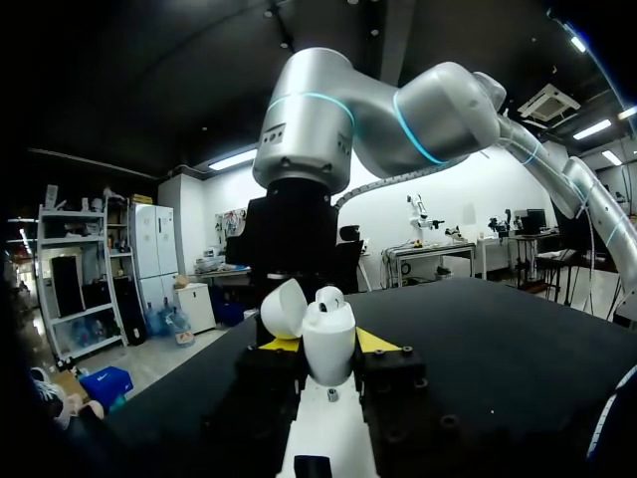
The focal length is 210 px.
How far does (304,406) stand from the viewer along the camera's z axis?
0.167 meters

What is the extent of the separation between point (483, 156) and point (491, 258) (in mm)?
1785

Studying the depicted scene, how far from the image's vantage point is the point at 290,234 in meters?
0.169

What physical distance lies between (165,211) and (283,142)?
3.656 meters

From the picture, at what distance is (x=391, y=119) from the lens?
0.167m

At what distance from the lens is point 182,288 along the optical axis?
2132 mm

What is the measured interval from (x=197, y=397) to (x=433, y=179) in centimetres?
345.5

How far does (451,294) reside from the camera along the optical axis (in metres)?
0.469

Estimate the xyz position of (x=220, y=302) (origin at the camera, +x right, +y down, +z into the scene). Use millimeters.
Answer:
(-1552, 710, 2540)

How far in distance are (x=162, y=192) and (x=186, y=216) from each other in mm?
868

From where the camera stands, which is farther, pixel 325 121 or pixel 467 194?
pixel 467 194

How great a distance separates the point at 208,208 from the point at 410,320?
403.7 cm

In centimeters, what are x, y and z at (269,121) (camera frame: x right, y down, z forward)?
(-6.1, -12.4, 16.8)

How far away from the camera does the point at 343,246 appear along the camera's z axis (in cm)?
205.5

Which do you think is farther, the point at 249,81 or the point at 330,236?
the point at 249,81

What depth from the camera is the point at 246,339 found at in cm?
36.7

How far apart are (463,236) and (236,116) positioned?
3826 mm

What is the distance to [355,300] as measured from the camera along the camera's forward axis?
1.878 ft

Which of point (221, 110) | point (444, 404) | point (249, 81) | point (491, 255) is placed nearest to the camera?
point (444, 404)

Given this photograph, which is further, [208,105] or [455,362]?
[208,105]

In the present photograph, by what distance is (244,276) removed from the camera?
3.023m

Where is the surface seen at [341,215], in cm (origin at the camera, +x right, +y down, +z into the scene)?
(13.1, -52.2, 309.8)

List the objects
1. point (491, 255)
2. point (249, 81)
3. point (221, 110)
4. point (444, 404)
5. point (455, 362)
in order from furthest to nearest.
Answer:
point (491, 255)
point (221, 110)
point (249, 81)
point (455, 362)
point (444, 404)
